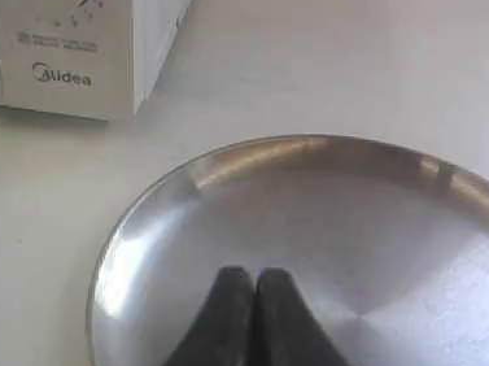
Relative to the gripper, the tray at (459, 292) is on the right.
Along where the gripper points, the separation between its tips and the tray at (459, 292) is 181 mm.
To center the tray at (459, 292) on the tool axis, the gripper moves 111 mm right and 113 mm down.
